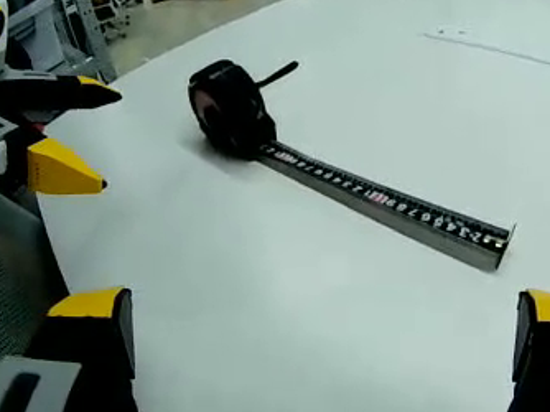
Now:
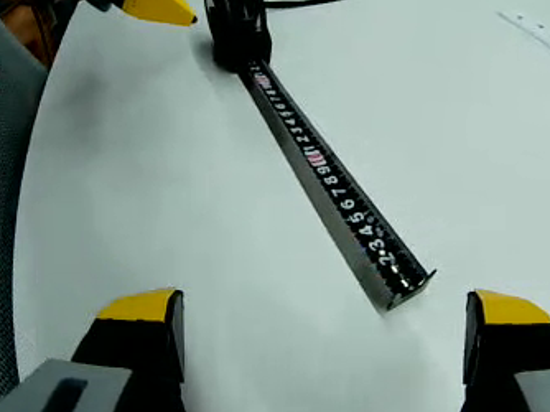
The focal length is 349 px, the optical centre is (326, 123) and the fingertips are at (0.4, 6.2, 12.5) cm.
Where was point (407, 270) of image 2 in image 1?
[494, 236]
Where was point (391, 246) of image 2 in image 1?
[474, 228]
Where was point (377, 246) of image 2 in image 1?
[465, 233]
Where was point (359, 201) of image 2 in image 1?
[433, 211]
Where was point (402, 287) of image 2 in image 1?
[499, 248]
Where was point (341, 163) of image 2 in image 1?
[400, 192]
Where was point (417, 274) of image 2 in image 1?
[502, 235]
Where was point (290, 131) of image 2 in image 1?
[341, 187]
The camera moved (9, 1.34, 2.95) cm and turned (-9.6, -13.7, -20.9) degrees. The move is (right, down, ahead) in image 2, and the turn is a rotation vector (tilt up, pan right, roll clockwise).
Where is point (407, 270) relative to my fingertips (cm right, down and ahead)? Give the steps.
Same point in image 1: (494, 236)
Lens distortion: too large to triangulate
Estimated depth: about 15.9 cm
Right of the camera: about 4.0 cm
Down from the camera: about 7.3 cm
From the fingertips = (right, down, depth) - fingertips = (4.0, 7.3, 15.9) - (0.4, 6.2, 12.5) = (3.6, 1.1, 3.4) cm
If I closed now, would that point be between the fingertips? no
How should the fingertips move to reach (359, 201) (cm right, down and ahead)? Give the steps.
Same point in image 1: (433, 211)
Lens distortion: small
With the camera's turn undone = (433, 211) rotated by (9.6, 13.7, 20.9) degrees = (493, 207)
Parallax in x = 493 - 359 = 134 px
Pixels from centre = 493 - 326 = 167 px
Depth = (focal length * move right - pixels from centre * move ahead) / parallax = (349 * 9 - 167 * 2.95) / 134 = (3141 - 492.65) / 134 = 2648.35 / 134 = 19.8 cm
Right of the camera = (x - centre x) * depth / focal length = (359 - 326) * 19.8 / 349 = 1.9 cm
Down from the camera = (y - centre y) * depth / focal length = (201 - 123) * 19.8 / 349 = 4.4 cm
From the fingertips = (right, down, depth) - fingertips = (1.9, 4.4, 19.8) - (0.4, 6.2, 12.5) = (1.5, -1.8, 7.3) cm
If I closed now, would that point be between the fingertips? no
